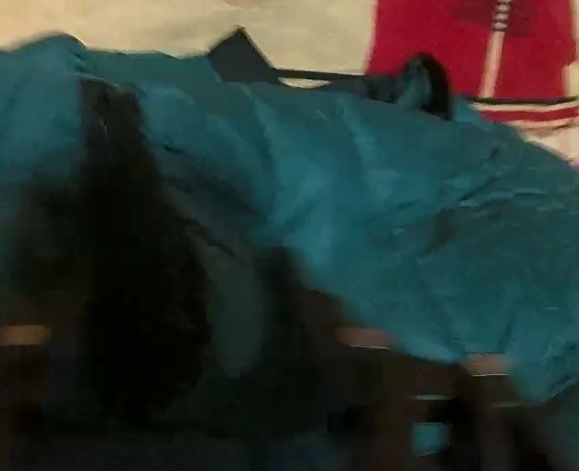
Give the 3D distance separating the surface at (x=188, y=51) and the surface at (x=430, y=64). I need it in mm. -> 171
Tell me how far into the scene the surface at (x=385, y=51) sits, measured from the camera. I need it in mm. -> 271
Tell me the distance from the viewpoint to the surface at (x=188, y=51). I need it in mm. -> 223
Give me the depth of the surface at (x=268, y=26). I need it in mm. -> 233
